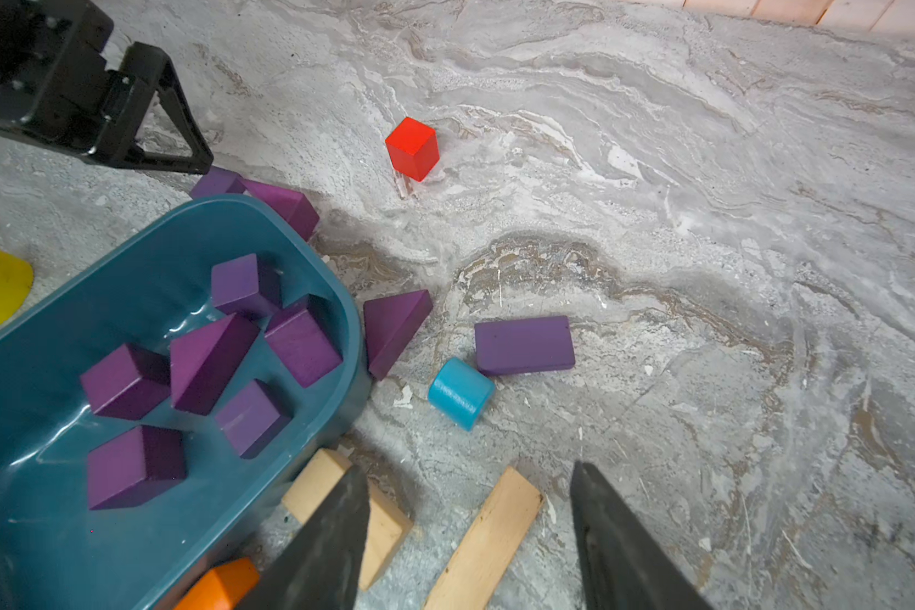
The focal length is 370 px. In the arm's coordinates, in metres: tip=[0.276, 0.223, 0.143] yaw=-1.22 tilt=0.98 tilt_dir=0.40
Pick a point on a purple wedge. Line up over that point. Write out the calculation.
Purple wedge: at (392, 326)
Spot straight below the gripper: (491, 492)
Gap right in the image ≈ -0.059 m
Gap up in the image ≈ 0.083 m
Image right, in the arm's axes = (cos(yaw), sin(yaw)) = (cos(-1.22), sin(-1.22)) = (0.344, -0.939)
Image up, in the arm's axes = (-sin(yaw), cos(yaw)) = (0.939, 0.344)
Move = gap right * image right + gap up * image up = -0.059 * (0.344, -0.939) + 0.083 * (0.939, 0.344) = (0.058, 0.084) m
Target = tip + move = (0.276, 0.223) + (0.058, 0.084) = (0.334, 0.307) m
Length of the move = sqrt(0.058^2 + 0.084^2) = 0.102 m
Lined up before the move (within 0.02 m)? 0.102 >= 0.02, so no
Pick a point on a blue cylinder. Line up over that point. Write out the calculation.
Blue cylinder: at (459, 394)
Spot straight below the gripper: (491, 492)
Gap right in the image ≈ -0.016 m
Gap up in the image ≈ 0.045 m
Image right, in the arm's axes = (cos(yaw), sin(yaw)) = (cos(-1.22), sin(-1.22)) = (0.344, -0.939)
Image up, in the arm's axes = (-sin(yaw), cos(yaw)) = (0.939, 0.344)
Move = gap right * image right + gap up * image up = -0.016 * (0.344, -0.939) + 0.045 * (0.939, 0.344) = (0.037, 0.031) m
Target = tip + move = (0.276, 0.223) + (0.037, 0.031) = (0.313, 0.254) m
Length of the move = sqrt(0.037^2 + 0.031^2) = 0.048 m
Lined up before the move (within 0.02 m)? 0.048 >= 0.02, so no
